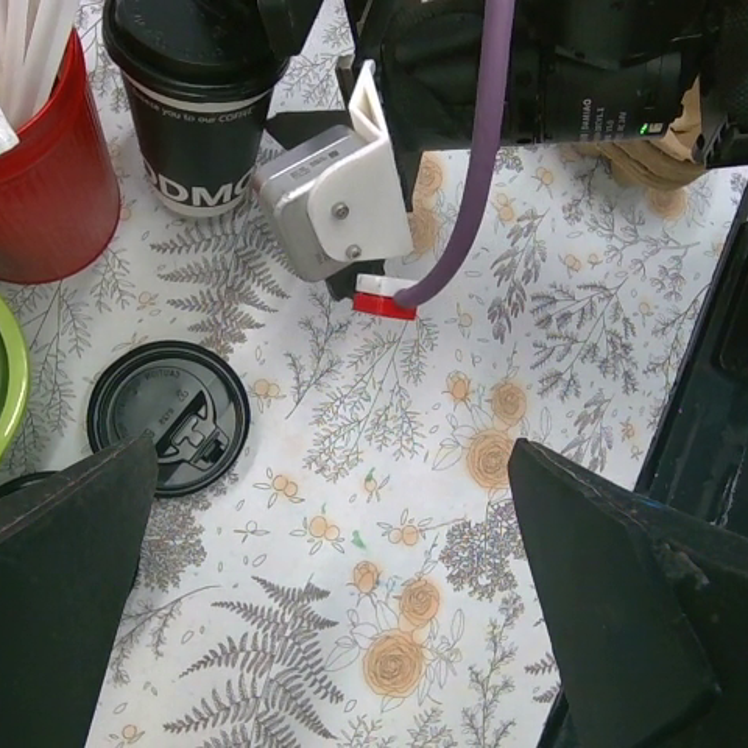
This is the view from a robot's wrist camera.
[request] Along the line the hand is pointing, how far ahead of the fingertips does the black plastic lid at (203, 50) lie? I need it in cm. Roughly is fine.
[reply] 19 centimetres
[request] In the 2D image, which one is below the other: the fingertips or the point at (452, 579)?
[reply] the point at (452, 579)
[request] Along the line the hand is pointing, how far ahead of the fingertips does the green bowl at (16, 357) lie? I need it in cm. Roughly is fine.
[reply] 11 centimetres
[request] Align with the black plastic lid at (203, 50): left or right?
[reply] left
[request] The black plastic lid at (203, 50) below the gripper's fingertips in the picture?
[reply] no
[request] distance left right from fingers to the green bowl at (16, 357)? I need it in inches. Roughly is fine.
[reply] 6 inches left
